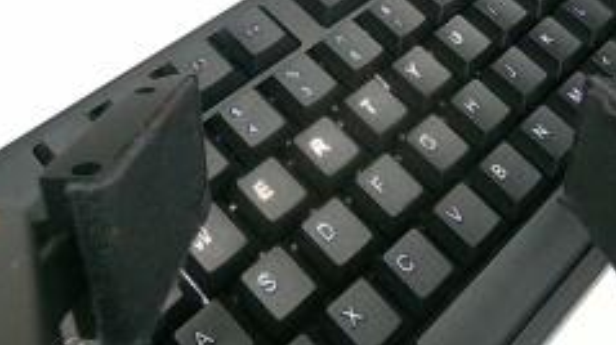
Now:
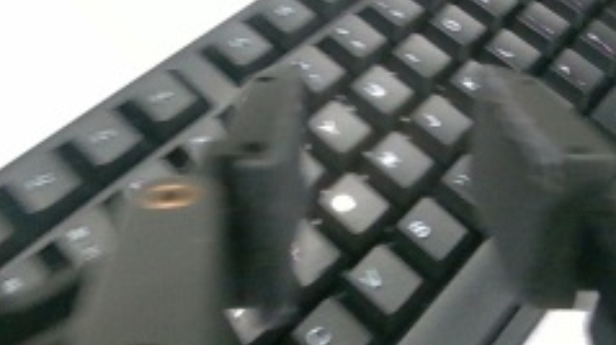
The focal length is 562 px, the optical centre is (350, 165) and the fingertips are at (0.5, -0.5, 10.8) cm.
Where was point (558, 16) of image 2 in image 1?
out of view
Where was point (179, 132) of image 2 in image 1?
[272, 65]
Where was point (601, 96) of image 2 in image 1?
out of view
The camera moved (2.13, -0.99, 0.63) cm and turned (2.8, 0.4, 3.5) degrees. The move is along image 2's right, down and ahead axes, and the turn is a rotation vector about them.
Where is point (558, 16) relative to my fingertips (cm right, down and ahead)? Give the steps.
Match in image 1: out of view, so can't triangulate
Depth by eye: about 18.8 cm
Right of the camera = (x - centre x) * depth / focal length = (558 - 350) * 18.8 / 562 = 7.0 cm
Down from the camera = (y - centre y) * depth / focal length = (16 - 165) * 18.8 / 562 = -5.0 cm
Offset = (right, down, depth) - fingertips = (7.0, -5.0, 18.8) - (0.5, -0.5, 10.8) = (6.5, -4.5, 8.0) cm
Between the fingers? no
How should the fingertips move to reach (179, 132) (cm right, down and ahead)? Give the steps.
Match in image 1: (272, 65)
Lens distortion: small
With the camera's turn undone = (272, 65) rotated by (-2.8, -0.4, -3.5) degrees = (263, 98)
Disparity in x = 263 - 179 = 84 px
Pixels from centre = 263 - 350 = -87 px
Depth = (focal length * move right - pixels from centre * move ahead) / disparity = (562 * 2.13 - (-87) * 0.63) / 84 = (1197.06 - (-54.81)) / 84 = 1251.87 / 84 = 14.9 cm
Right of the camera = (x - centre x) * depth / focal length = (179 - 350) * 14.9 / 562 = -4.5 cm
Down from the camera = (y - centre y) * depth / focal length = (132 - 165) * 14.9 / 562 = -0.9 cm
Offset = (right, down, depth) - fingertips = (-4.5, -0.9, 14.9) - (0.5, -0.5, 10.8) = (-5.0, -0.4, 4.1) cm
Between the fingers? no
